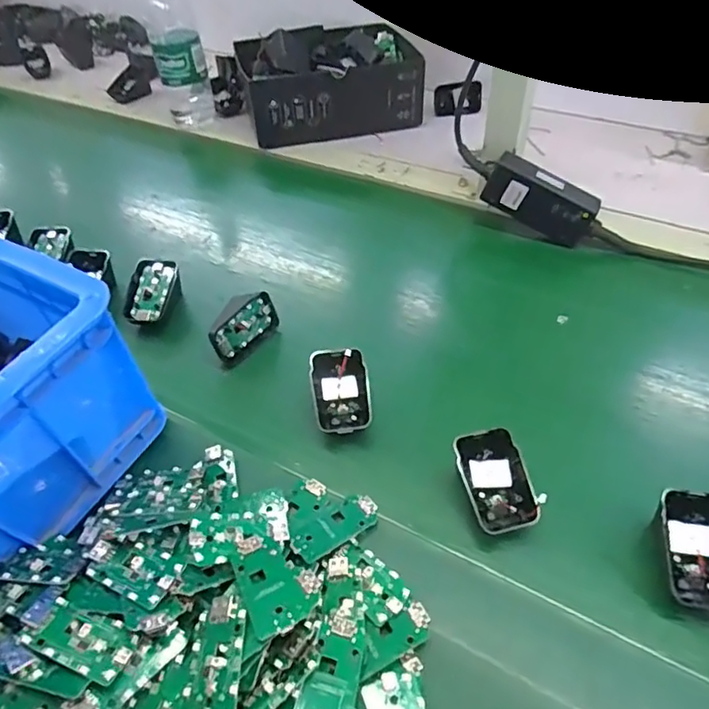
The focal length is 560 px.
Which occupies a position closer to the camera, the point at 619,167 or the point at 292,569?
the point at 292,569

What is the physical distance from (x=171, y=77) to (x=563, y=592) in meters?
0.78

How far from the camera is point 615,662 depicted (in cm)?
33.0

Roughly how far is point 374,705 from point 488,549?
13.0 centimetres

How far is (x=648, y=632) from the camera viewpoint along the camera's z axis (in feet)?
1.12

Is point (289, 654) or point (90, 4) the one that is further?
point (90, 4)

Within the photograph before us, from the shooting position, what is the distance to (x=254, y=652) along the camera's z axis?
12.19 inches

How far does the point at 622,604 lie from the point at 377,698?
0.17 meters

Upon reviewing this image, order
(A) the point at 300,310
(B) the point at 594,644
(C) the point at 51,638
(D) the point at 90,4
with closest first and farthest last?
(C) the point at 51,638
(B) the point at 594,644
(A) the point at 300,310
(D) the point at 90,4

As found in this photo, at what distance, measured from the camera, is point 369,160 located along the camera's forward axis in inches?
29.16

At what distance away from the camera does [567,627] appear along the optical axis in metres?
0.34

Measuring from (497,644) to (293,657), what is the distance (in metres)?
0.13

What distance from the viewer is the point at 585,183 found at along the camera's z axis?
679 millimetres

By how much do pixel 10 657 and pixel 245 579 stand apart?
0.13 meters

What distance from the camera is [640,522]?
1.331 feet

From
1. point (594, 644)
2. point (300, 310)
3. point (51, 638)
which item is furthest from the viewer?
point (300, 310)

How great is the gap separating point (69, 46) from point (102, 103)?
1.381 ft

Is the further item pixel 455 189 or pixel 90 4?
pixel 90 4

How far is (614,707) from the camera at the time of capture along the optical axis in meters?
0.32

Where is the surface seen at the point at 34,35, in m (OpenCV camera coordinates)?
(-0.681, -0.679, 1.193)

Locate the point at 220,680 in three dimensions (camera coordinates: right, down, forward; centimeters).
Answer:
(-7.2, 17.4, 30.0)

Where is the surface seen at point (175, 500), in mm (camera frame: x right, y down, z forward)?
(-123, 100, 386)

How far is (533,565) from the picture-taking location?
1.251 feet
